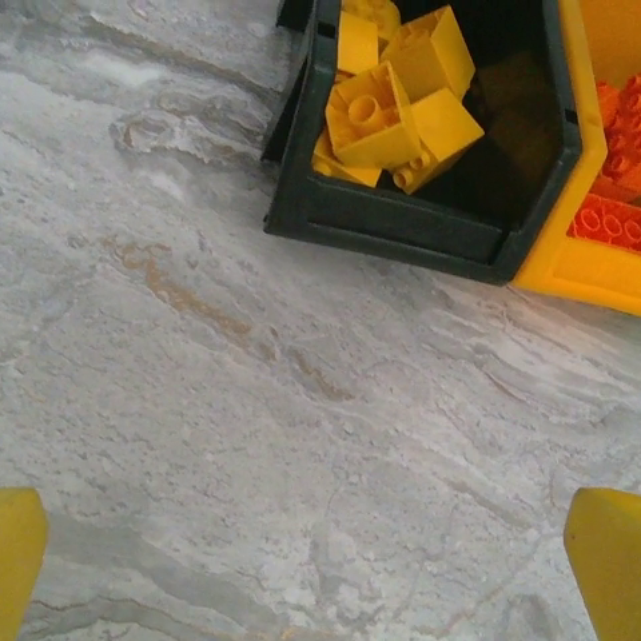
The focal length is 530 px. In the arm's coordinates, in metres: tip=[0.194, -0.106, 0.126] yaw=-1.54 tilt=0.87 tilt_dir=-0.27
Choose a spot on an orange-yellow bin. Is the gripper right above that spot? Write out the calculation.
Orange-yellow bin: pixel (612, 274)
Going straight down, the gripper lands at: (201, 521)
Error right in the picture ~ 0.184 m
Error up in the picture ~ 0.111 m
Picture right, in the arm's axes = (cos(yaw), sin(yaw)) = (cos(-1.54), sin(-1.54)) = (0.031, -1.000)
Picture up, in the arm's axes = (-sin(yaw), cos(yaw)) = (1.000, 0.031)
Move = error right * picture right + error up * picture up = 0.184 * (0.031, -1.000) + 0.111 * (1.000, 0.031) = (0.117, -0.181) m
Target = tip + move = (0.194, -0.106) + (0.117, -0.181) = (0.311, -0.287) m
Distance to move = sqrt(0.117**2 + (-0.181)**2) = 0.216 m
Lined up (within 0.02 m)? 0.216 >= 0.02, so no
